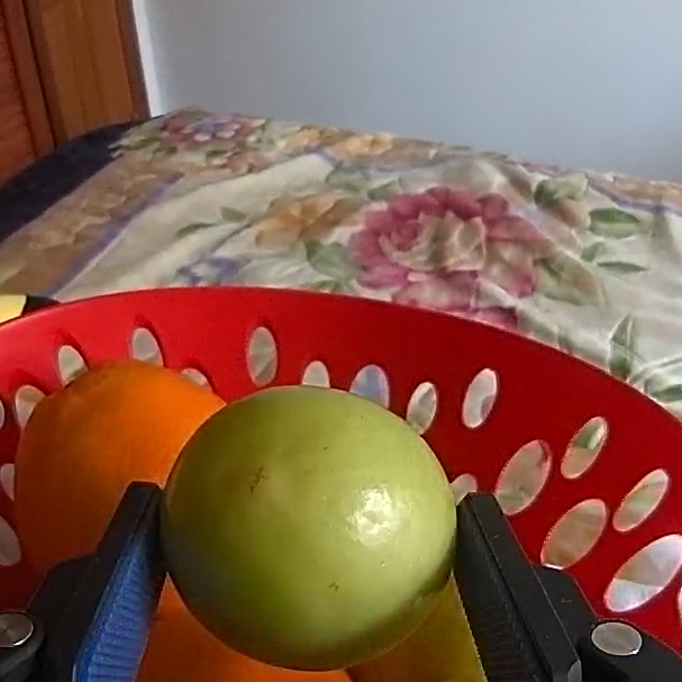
[INFO] the green apple located at (306,526) grasp width: 4.5 centimetres
[INFO] the green apple located at (306,526) camera depth: 9.4 centimetres
